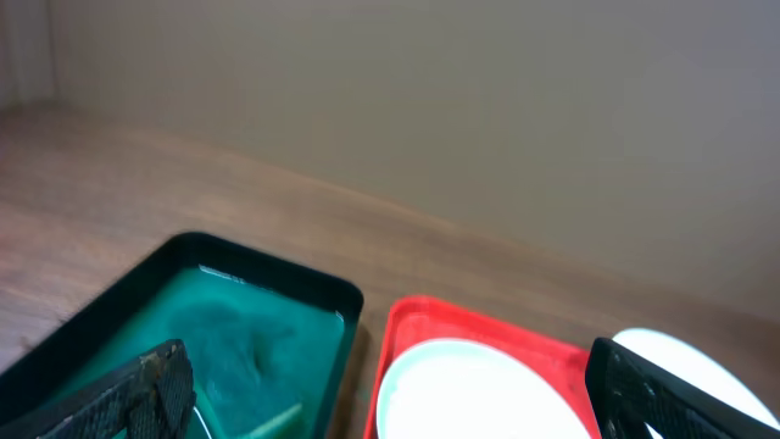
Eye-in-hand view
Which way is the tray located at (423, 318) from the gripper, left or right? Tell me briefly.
Right for the tray located at (423, 318).
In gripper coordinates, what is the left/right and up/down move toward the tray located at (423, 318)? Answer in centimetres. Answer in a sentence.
Shift 3.5 centimeters right and 21.0 centimeters down.
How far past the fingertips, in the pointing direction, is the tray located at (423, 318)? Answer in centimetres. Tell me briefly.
Around 26.5 centimeters to go.
